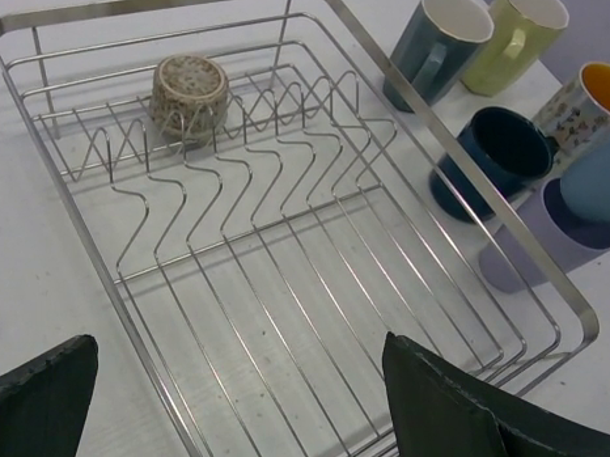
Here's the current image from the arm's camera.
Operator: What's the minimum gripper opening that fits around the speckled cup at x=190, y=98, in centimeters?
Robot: Looks like 6.4 cm.
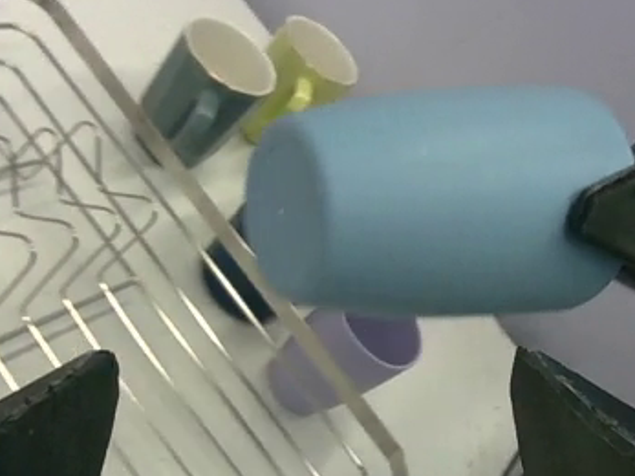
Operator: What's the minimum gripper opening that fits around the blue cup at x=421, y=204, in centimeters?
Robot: Looks like 6.6 cm.
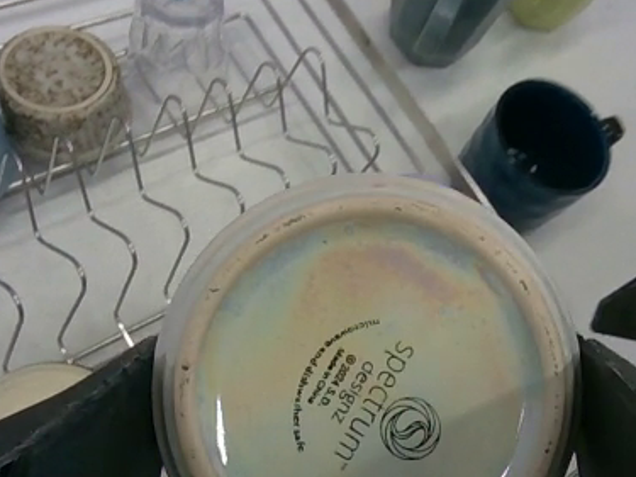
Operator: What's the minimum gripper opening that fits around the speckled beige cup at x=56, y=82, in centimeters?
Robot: Looks like 6.2 cm.
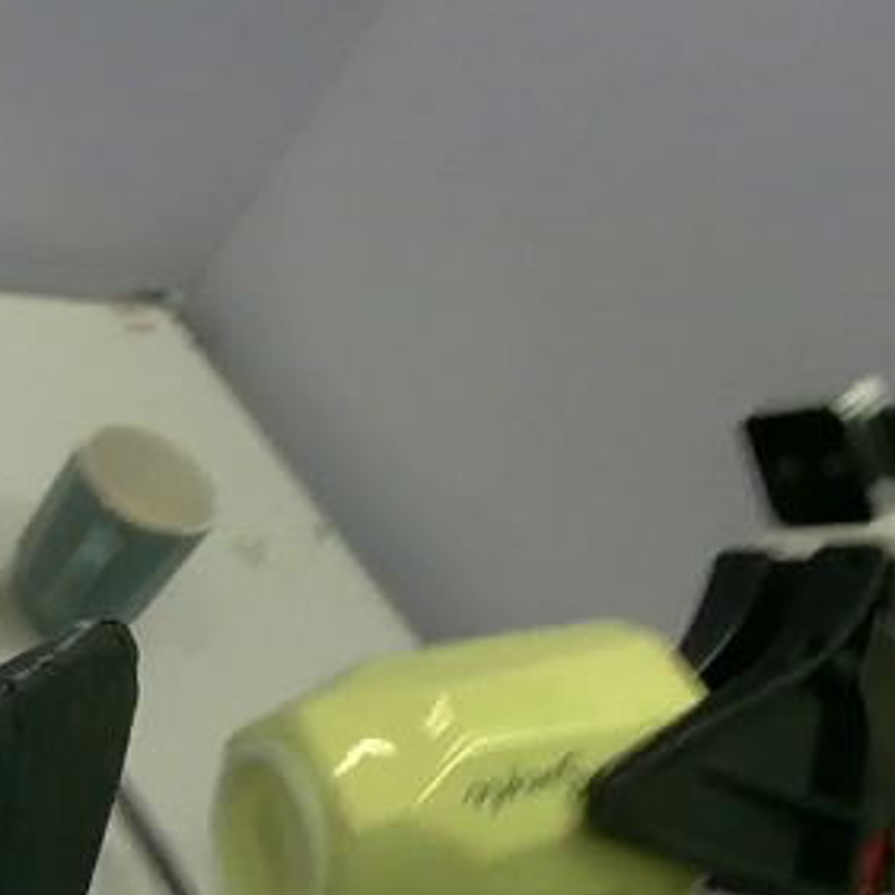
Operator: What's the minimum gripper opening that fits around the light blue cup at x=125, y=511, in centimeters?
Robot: Looks like 7.6 cm.
